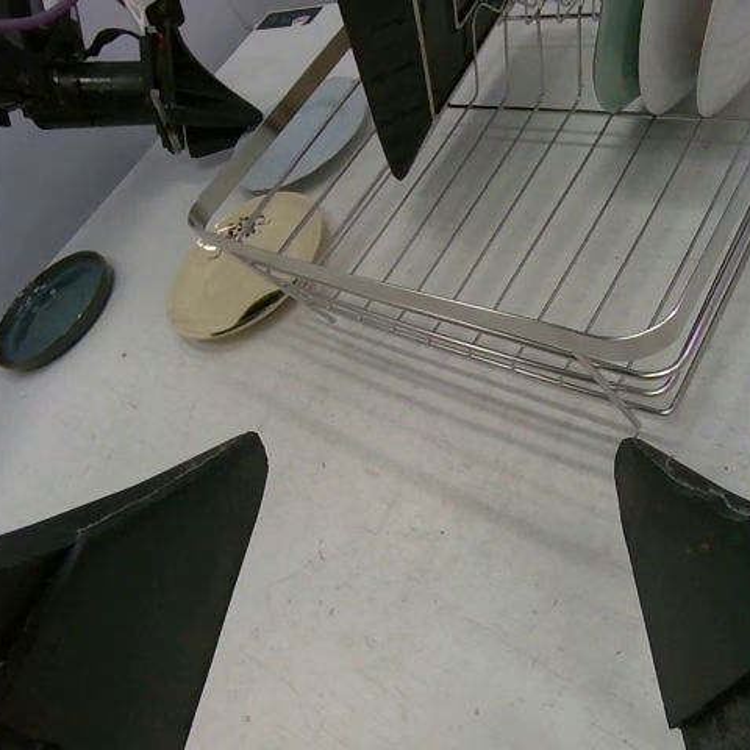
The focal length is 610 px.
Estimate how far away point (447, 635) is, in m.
0.29
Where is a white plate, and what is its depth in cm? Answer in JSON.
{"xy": [747, 30], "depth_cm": 29.6}
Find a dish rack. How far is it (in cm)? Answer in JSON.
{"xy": [563, 242], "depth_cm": 39.2}
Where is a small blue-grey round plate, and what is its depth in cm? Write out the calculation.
Pixel: (60, 305)
Edges: (1, 364), (105, 261)
Size in the image = √((105 - 1)² + (364 - 261)²) = 146 px
True size ≈ 13.8 cm
Depth = focal length × true size / size in the image = 610 × 13.8 / 146 = 57.7 cm
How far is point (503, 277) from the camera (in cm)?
39.7
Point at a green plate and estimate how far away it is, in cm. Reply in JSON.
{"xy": [617, 39], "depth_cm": 32.0}
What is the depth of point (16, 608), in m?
0.07
